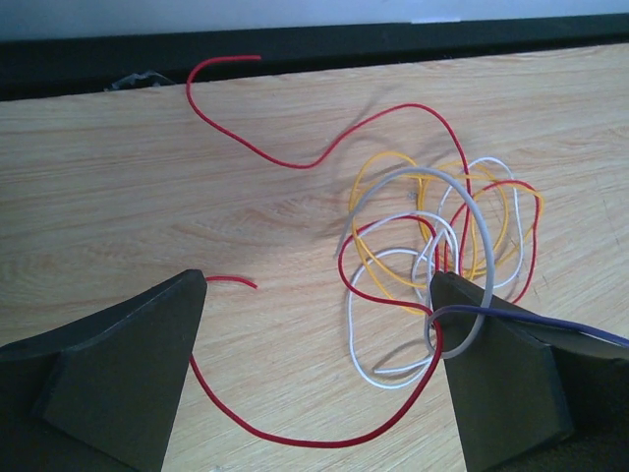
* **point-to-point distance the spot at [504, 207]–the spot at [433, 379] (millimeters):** 120
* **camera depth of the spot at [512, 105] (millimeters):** 268
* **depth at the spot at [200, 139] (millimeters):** 185
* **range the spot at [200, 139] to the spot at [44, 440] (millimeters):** 144
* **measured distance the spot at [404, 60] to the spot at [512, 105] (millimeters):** 83
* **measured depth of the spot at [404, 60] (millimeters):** 262
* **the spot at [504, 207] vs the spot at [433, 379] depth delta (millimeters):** 38
